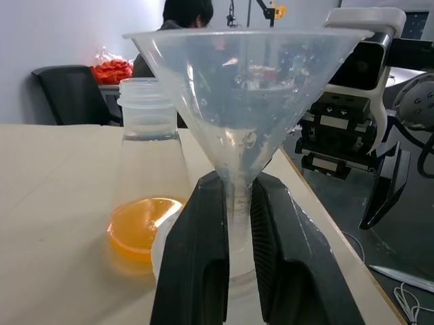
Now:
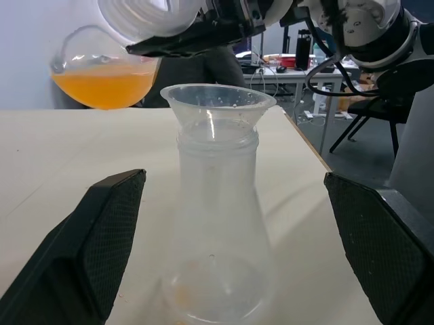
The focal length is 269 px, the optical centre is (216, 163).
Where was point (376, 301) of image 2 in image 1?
on the gripper
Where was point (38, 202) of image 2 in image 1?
out of view
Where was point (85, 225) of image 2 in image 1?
on the gripper
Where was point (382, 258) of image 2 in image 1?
on the gripper
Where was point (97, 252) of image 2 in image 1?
on the gripper
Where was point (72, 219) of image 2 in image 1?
on the gripper
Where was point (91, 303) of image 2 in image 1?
on the gripper
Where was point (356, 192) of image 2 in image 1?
on the gripper
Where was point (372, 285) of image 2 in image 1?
on the gripper
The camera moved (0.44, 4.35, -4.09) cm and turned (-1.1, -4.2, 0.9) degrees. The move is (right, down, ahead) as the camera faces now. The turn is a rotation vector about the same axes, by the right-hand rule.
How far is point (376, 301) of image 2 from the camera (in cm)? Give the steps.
Match in image 1: it moves with the camera, so can't triangulate
Depth ≈ 7.0 cm
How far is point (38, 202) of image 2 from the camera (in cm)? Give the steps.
Match in image 1: out of view, so can't triangulate
Depth ≈ 28.8 cm
